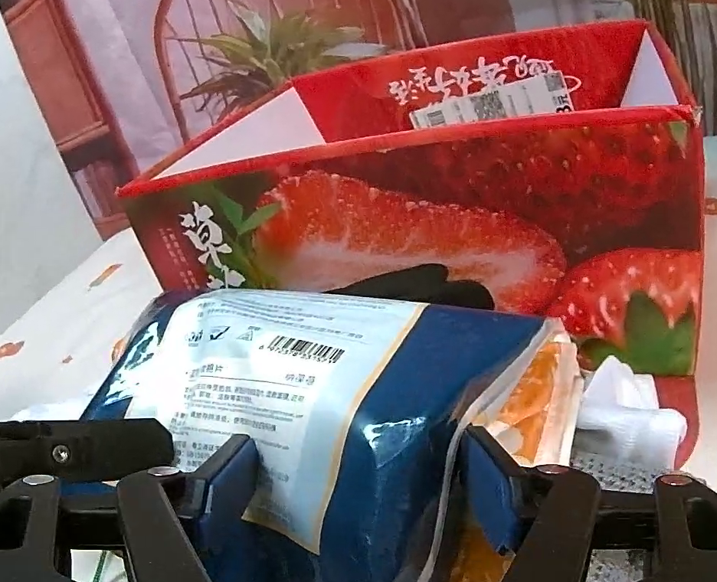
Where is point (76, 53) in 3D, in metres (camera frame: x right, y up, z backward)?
(-0.475, 0.405, -0.823)

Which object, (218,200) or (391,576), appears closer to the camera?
(391,576)

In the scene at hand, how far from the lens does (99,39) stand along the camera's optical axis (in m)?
0.79

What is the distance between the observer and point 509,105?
0.41 m

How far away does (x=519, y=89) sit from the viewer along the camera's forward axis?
0.40 meters

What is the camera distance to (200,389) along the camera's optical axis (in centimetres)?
15.6

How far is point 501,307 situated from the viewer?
254 mm

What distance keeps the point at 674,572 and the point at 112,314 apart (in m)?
0.51

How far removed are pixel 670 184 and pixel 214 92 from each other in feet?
2.39

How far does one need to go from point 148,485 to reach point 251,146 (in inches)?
14.39

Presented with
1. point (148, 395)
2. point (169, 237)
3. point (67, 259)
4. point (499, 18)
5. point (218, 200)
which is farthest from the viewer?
point (67, 259)

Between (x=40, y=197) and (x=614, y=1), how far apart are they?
1.16 meters

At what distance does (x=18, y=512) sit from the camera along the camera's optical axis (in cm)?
7.4

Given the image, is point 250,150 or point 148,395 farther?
point 250,150

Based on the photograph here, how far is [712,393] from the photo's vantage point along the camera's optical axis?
0.22 m

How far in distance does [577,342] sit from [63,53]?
94.6cm

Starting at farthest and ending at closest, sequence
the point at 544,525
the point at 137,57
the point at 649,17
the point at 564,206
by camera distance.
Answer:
1. the point at 137,57
2. the point at 649,17
3. the point at 564,206
4. the point at 544,525

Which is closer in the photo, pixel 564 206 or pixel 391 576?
pixel 391 576

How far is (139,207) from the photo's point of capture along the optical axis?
1.033 feet

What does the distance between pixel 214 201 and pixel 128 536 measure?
0.770 ft

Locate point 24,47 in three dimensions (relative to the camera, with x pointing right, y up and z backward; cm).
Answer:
(-61.2, 45.1, -85.1)

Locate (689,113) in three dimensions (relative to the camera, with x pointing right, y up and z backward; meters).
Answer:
(0.117, 0.064, -0.171)

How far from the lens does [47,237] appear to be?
1.16 metres
